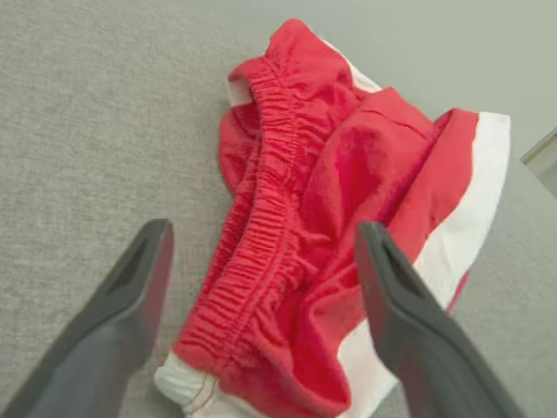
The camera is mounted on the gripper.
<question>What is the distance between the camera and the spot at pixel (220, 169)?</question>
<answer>23cm</answer>
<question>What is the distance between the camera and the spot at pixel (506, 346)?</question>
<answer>28cm</answer>
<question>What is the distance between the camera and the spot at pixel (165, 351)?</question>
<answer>15cm</answer>
